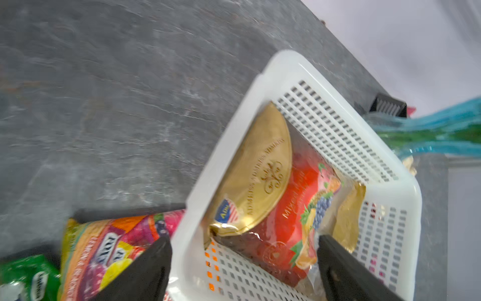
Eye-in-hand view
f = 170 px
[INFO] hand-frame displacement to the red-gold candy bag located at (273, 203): right: 4 centimeters, then down: 7 centimeters, then forward: 10 centimeters
